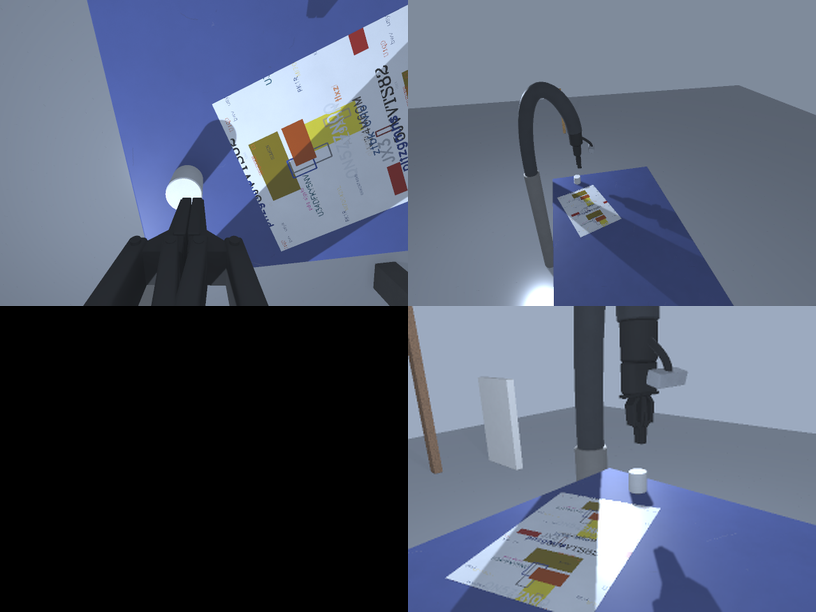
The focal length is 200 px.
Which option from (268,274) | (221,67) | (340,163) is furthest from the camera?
(268,274)

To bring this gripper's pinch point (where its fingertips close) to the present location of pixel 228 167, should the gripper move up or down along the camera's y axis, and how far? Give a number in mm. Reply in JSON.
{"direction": "up", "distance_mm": 21}

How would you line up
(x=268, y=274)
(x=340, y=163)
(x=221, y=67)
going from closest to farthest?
(x=221, y=67), (x=340, y=163), (x=268, y=274)

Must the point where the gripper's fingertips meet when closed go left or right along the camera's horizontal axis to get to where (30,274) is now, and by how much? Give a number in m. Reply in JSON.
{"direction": "left", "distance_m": 1.133}

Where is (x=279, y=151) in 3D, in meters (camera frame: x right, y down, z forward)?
(0.087, -0.002, 0.225)

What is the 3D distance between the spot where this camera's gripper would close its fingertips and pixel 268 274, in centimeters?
142.5

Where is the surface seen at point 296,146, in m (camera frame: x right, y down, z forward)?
(0.106, -0.008, 0.224)

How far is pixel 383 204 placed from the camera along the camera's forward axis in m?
0.24

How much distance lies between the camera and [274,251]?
257 mm

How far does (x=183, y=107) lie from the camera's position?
0.706 feet

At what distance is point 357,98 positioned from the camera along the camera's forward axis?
0.21 m

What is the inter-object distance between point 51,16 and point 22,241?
51.56 inches

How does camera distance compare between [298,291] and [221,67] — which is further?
[298,291]

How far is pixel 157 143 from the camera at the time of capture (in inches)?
8.85

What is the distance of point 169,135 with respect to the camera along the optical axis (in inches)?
8.76

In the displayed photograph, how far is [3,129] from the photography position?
1.06 metres

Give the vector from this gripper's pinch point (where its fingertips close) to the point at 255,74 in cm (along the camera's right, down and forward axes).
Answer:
(6.2, -12.1, 8.2)

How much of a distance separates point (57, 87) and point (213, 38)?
1131 millimetres

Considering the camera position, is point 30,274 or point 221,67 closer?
point 221,67

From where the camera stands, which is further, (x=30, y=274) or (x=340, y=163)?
(x=30, y=274)

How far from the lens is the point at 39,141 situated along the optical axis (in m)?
1.07

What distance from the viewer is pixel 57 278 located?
1.28 metres

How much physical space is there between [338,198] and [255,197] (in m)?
0.10

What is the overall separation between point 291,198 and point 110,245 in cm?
131.2

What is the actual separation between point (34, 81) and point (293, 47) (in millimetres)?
1270

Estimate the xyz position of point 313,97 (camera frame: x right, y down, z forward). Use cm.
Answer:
(11.8, -6.0, 21.1)

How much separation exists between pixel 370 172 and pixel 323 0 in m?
0.19
